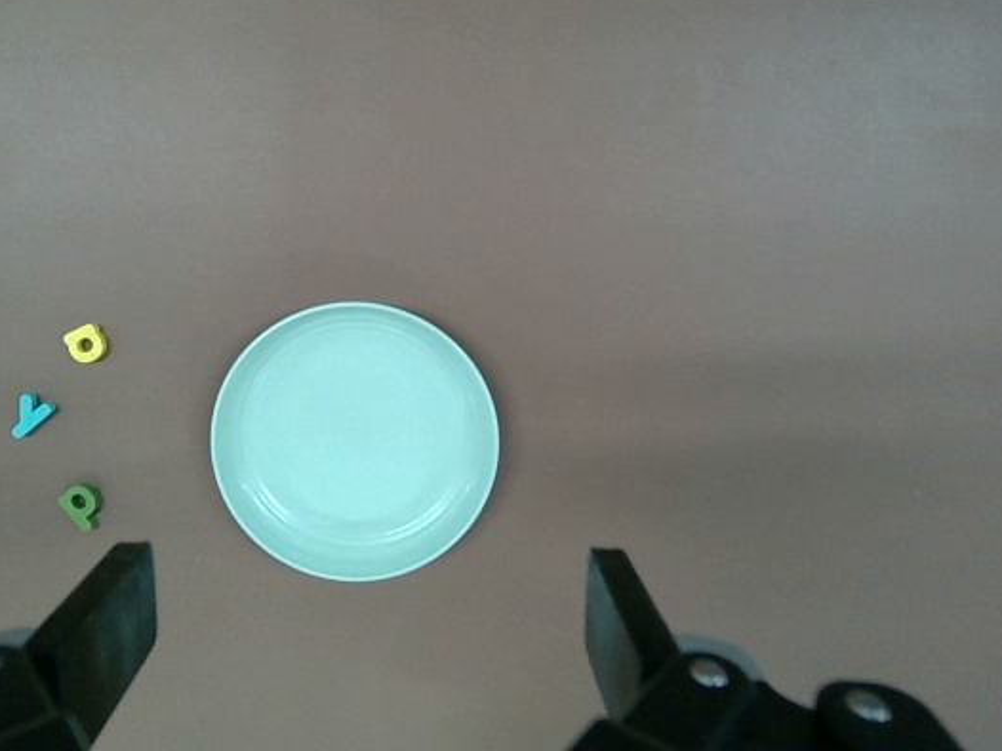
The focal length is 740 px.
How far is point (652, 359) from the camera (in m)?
0.525
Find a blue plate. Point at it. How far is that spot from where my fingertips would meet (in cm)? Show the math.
Where the fingertips would meet: at (377, 565), depth ≈ 16.4 cm
Blue plate: at (355, 418), depth ≈ 52.6 cm
Ahead = object depth − fingertip depth = 52.6 − 16.4 = 36.2 cm
Right of the fingertips ≈ -3.9 cm
Down from the fingertips ≈ 2.7 cm
Total distance = √(ahead² + right² + down²) = √(36.2² + (-3.9)² + 2.7²) = 36.5 cm
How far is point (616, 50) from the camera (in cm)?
50.2
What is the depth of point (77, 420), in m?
0.533
